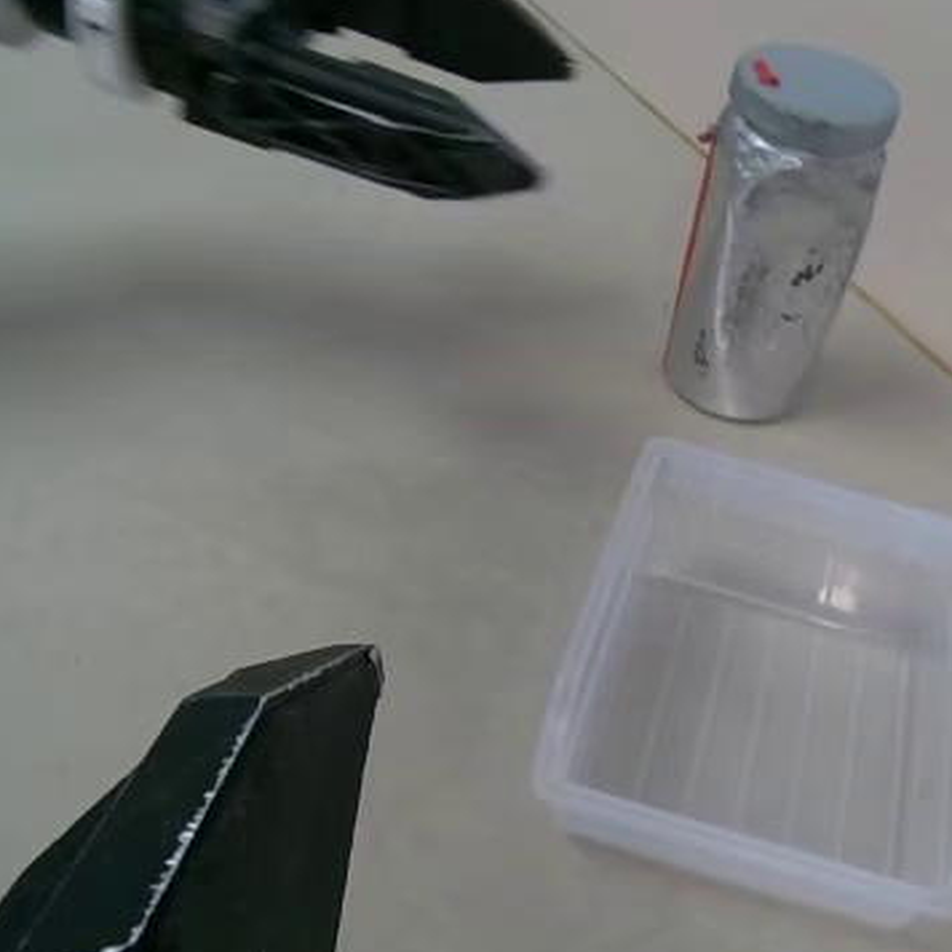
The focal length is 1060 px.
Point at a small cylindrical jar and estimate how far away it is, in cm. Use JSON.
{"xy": [811, 116], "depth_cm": 28.6}
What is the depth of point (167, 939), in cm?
6.0
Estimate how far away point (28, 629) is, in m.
0.259
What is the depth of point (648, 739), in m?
0.268
